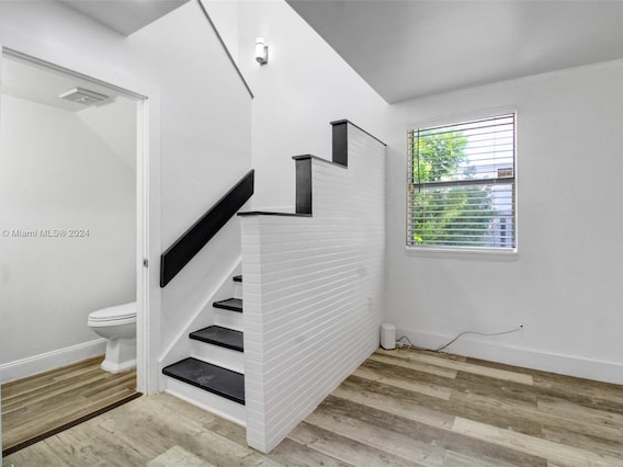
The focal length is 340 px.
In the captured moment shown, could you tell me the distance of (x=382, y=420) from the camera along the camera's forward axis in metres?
1.99

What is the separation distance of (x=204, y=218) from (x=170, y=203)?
29 cm

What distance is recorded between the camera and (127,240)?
10.9ft

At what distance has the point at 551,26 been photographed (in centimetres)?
200

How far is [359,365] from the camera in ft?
9.05

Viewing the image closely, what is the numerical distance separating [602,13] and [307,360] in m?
2.51

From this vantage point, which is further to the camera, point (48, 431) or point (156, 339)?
point (156, 339)

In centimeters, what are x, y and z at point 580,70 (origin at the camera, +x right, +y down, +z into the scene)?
(194, -117, 253)

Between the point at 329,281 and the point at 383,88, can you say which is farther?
the point at 383,88

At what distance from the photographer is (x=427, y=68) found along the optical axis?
2.48 m

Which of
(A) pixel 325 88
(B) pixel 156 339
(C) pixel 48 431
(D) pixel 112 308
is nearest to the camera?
(C) pixel 48 431

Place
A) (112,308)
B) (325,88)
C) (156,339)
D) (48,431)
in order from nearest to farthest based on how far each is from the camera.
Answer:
(48,431) → (156,339) → (112,308) → (325,88)

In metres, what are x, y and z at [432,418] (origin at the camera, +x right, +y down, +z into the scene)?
(0.71, 1.08, 2.02)

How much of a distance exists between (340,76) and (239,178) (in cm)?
147

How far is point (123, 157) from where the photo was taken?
3256mm

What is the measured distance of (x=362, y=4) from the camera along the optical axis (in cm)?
177

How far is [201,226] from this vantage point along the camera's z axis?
8.52 ft

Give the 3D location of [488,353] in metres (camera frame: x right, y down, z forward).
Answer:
(1.45, 0.99, 2.86)

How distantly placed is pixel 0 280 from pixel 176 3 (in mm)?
2411

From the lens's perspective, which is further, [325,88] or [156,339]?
[325,88]

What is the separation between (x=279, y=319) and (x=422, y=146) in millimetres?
2153

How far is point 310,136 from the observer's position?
3598 millimetres

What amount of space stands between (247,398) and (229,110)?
2315 millimetres
